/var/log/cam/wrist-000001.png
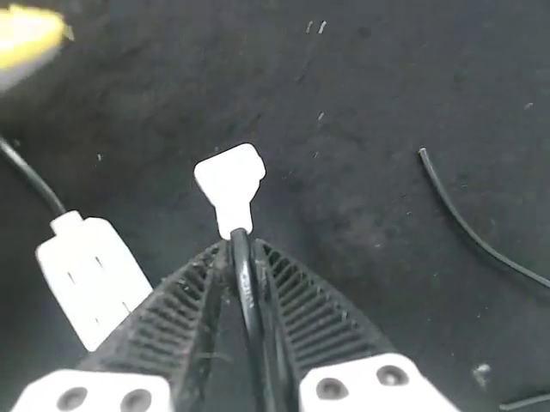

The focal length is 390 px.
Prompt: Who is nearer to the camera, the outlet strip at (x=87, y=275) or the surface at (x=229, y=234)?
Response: The surface at (x=229, y=234)

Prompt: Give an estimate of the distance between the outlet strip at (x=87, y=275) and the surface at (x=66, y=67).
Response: 94 mm

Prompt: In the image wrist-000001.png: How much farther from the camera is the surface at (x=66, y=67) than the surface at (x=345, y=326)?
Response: 89 mm

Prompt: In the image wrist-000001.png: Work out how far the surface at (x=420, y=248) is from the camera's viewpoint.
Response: 197 mm

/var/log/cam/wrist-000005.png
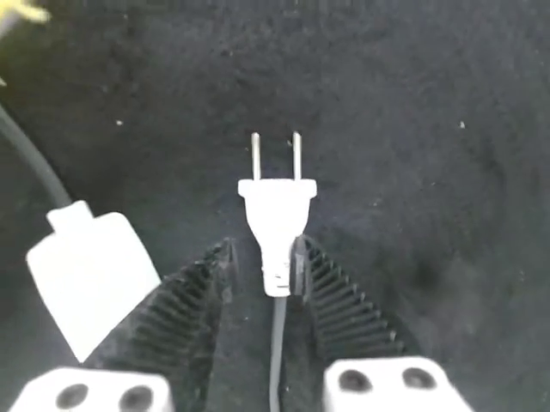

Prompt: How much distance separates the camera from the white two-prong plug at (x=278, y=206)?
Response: 121 mm

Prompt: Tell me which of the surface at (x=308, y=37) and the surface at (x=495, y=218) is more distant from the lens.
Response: The surface at (x=495, y=218)

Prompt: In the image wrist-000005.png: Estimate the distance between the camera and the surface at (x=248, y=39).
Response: 114 mm

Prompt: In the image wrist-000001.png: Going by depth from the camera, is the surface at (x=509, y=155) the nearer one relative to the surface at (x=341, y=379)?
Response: No

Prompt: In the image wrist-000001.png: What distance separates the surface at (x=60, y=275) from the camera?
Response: 156 mm

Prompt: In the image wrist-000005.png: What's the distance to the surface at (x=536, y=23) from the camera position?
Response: 115 mm

